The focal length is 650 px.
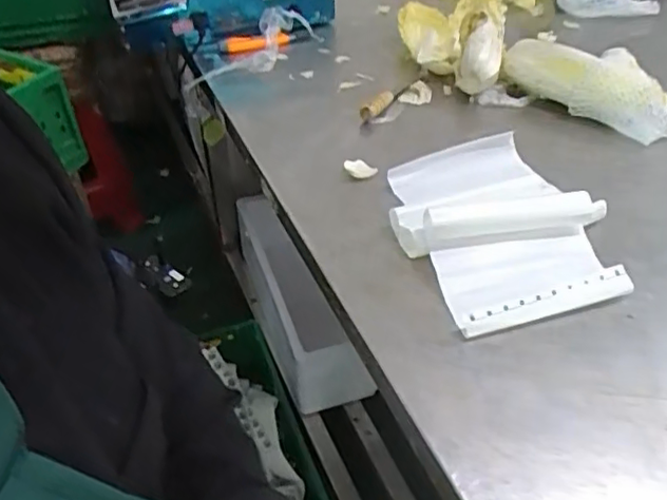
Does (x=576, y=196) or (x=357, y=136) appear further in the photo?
(x=357, y=136)

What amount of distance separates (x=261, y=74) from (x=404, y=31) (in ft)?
1.12

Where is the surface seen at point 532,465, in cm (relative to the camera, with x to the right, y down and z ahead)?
(18.6, 20.2, 60.7)

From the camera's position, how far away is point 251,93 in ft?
4.21

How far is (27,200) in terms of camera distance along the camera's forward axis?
0.23 meters

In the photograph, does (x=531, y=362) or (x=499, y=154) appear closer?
(x=531, y=362)

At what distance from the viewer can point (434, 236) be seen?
790 millimetres

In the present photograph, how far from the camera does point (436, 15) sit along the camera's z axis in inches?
53.15

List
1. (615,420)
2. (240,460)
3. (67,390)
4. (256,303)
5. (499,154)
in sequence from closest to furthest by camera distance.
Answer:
(67,390)
(240,460)
(615,420)
(499,154)
(256,303)

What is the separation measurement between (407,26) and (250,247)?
2.228ft

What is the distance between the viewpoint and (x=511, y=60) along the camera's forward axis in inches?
45.04

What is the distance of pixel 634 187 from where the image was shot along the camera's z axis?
0.93 m

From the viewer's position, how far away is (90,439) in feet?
0.80

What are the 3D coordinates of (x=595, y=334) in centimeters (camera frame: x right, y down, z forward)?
(29.3, 9.5, 72.3)

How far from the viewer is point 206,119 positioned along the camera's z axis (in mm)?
1622

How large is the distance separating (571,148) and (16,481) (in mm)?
1008

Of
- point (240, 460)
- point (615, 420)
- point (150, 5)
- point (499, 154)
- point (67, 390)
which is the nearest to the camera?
point (67, 390)

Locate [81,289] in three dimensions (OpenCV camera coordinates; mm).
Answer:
(-96, 15, 248)

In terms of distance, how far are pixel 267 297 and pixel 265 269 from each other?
2.82 inches

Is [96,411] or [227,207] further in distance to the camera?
[227,207]

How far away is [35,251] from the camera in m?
0.23

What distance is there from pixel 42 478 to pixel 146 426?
66mm

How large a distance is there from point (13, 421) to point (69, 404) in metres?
0.03
